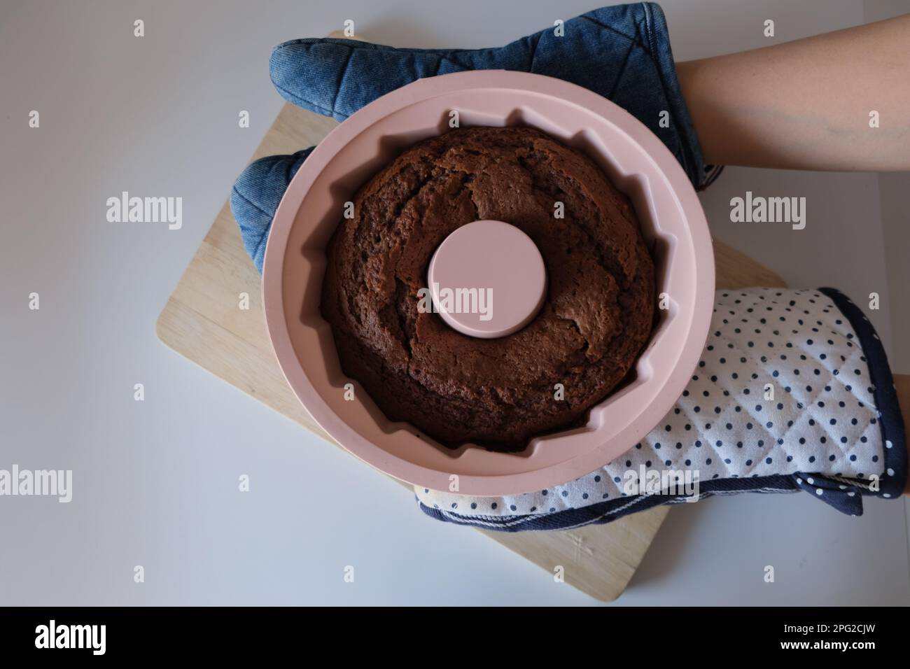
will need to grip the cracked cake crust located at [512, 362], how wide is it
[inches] Approximately 7.0 inches.
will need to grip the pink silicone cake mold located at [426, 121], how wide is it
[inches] Approximately 9.4 inches.
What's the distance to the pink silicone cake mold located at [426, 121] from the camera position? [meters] Approximately 0.483 meters.
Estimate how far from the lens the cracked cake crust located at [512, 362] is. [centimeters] Approximately 46.9 centimeters.
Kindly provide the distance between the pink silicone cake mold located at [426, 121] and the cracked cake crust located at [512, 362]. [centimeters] Approximately 14.0 centimeters.
